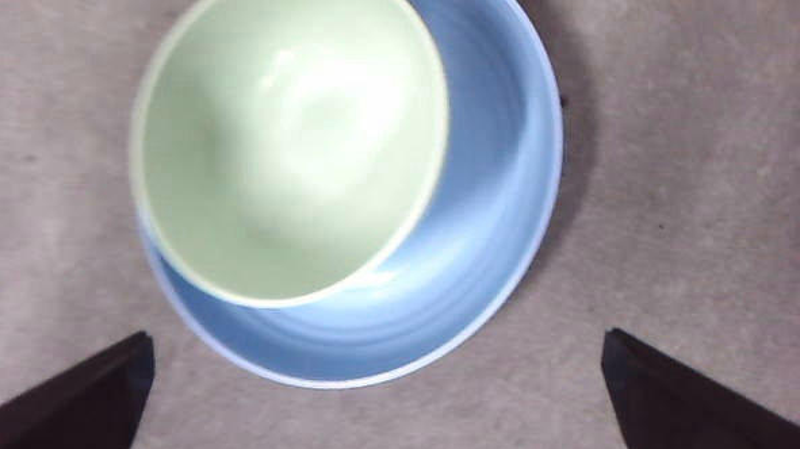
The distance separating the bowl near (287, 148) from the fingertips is 8 in.
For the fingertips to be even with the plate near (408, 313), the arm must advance 5 in.
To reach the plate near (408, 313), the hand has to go right.
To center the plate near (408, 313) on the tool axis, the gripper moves 1 in right and 3 in down.
